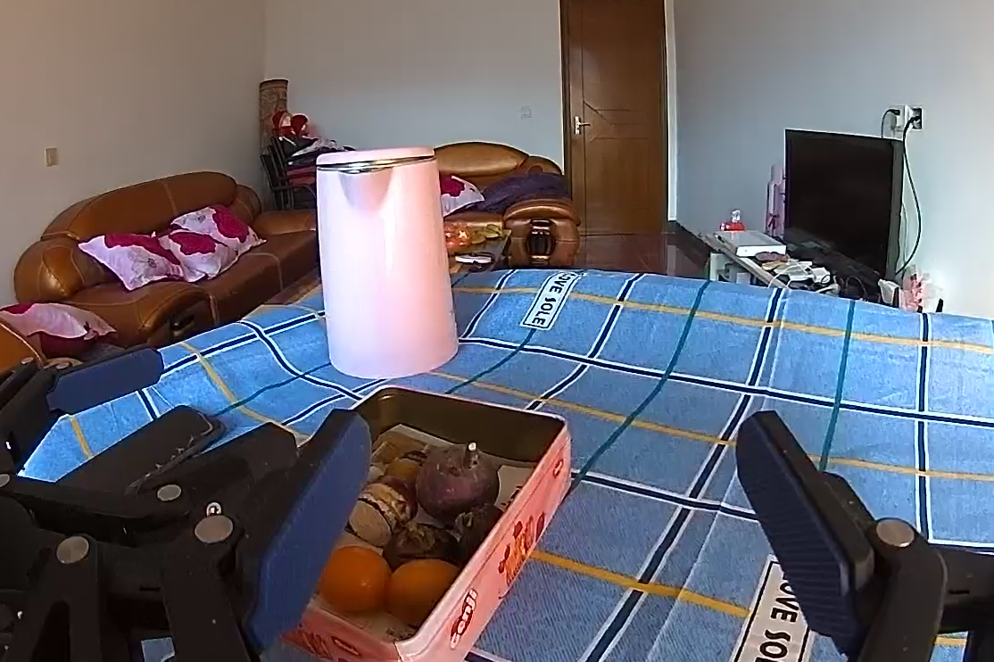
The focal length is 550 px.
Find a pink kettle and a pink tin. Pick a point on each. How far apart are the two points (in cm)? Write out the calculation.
Pink kettle: at (385, 262), depth ≈ 48.6 cm
Pink tin: at (494, 582), depth ≈ 23.6 cm
Gap in the image plane ≈ 20.1 cm
Depth gap = 48.6 − 23.6 = 25.0 cm
Distance = √(gap in the image plane² + depth gap²) = √(20.1² + 25.0²) = 32.1 cm
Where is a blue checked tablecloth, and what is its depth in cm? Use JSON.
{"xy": [857, 422], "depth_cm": 37.9}
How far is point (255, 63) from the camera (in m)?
3.904
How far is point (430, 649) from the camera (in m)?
0.179
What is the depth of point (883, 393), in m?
0.396
